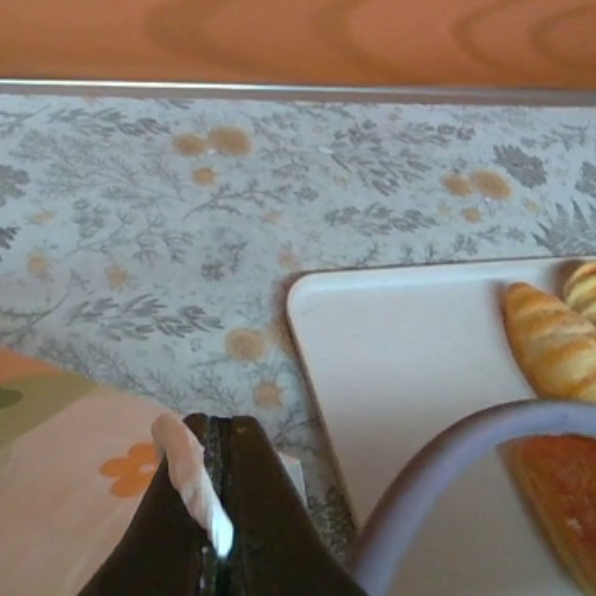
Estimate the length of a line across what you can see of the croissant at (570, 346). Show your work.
Actual span ≈ 6.0 cm
Opposite edges: (532, 385), (591, 325)
Apparent span = √((591 - 532)² + (385 - 325)²) = 84 px
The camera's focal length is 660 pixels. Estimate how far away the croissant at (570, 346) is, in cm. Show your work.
Depth = focal length · actual span / apparent span = 660 · 6.0 / 84 = 47.1 cm
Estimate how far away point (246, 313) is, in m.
0.48
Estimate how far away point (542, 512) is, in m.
0.41
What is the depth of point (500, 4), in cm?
69.6
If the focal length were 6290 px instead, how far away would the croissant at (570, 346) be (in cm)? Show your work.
Depth = focal length · actual span / apparent span = 6290 · 6.0 / 84 = 449.3 cm
